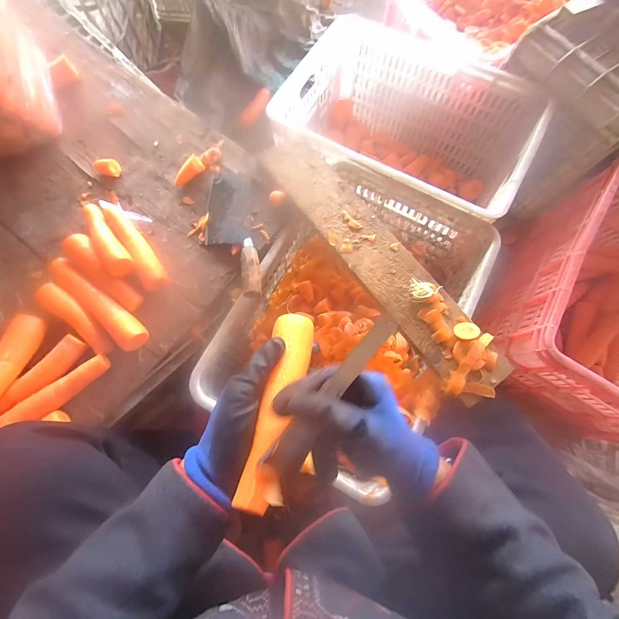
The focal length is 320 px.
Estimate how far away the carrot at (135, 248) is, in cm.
52.8
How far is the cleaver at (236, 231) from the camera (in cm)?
54.8
